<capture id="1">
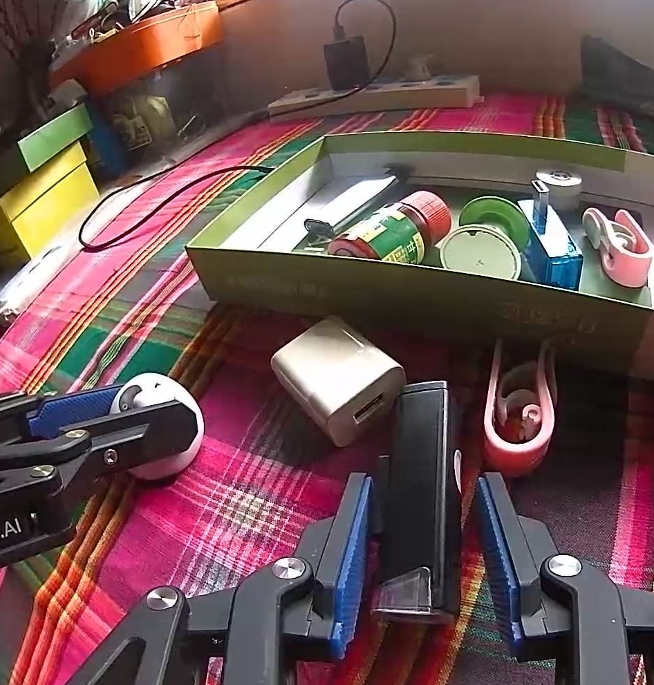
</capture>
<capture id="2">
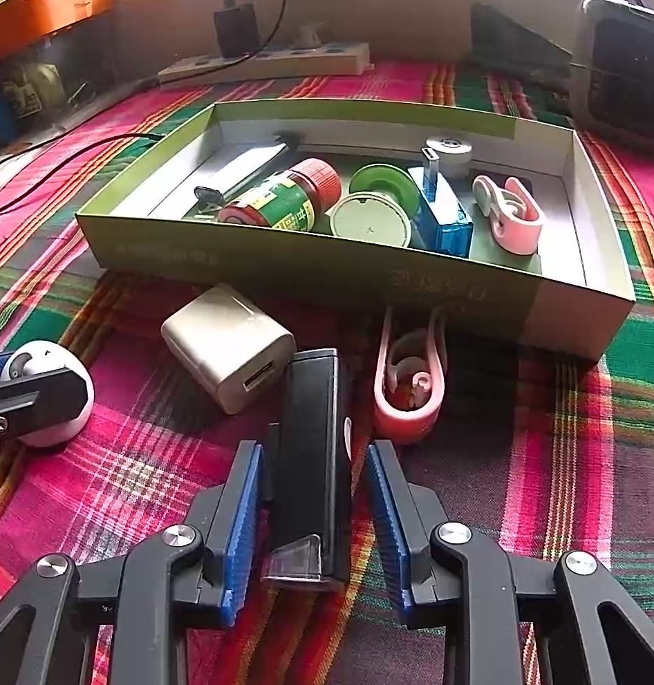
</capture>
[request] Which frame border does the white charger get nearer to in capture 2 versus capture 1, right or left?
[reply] left
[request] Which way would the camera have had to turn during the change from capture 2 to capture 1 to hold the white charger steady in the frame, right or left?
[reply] right
